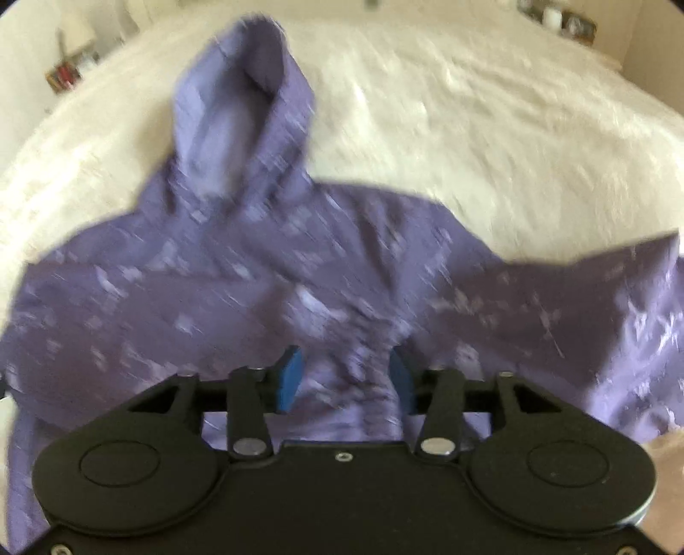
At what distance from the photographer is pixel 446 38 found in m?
0.424

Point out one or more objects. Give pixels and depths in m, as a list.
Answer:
- hoodie (278, 273): 0.230 m

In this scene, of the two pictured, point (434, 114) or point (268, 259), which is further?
point (434, 114)

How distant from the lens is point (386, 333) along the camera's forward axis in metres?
0.200

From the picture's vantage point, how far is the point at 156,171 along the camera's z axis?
0.967 feet

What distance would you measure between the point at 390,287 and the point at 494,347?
8.0 centimetres

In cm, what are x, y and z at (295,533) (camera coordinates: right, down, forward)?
(-0.8, 3.7, 3.7)

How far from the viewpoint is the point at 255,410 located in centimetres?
7.1

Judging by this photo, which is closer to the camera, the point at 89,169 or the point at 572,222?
the point at 572,222

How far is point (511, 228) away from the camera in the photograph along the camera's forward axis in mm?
224

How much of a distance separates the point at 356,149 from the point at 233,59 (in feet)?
0.702

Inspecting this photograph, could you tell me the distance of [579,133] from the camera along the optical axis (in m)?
0.236

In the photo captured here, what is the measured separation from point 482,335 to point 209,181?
0.901ft

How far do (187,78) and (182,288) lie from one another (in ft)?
0.814

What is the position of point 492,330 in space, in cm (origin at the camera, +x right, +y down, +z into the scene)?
(9.1, 2.7, 18.2)

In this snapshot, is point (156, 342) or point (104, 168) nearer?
point (156, 342)

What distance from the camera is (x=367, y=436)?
0.561 feet

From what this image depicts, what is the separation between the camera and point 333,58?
1.310 ft
